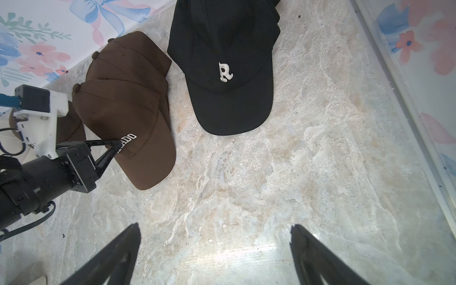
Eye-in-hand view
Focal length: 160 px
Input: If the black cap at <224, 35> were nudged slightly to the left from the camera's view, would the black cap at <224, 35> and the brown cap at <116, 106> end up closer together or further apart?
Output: Closer together.
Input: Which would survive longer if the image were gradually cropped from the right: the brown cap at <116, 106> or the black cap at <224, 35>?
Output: The brown cap.
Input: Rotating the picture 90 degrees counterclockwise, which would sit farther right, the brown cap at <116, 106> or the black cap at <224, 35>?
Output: The brown cap.
